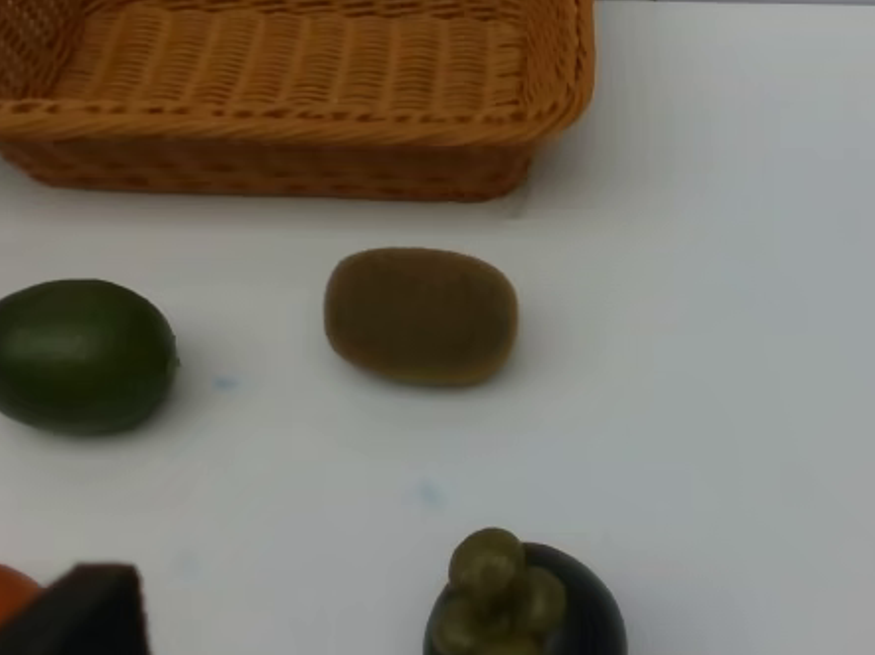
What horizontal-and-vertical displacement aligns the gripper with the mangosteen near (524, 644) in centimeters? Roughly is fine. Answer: Left by 0 centimetres; down by 15 centimetres.
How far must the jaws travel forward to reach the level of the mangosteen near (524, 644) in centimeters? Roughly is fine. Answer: 18 centimetres.
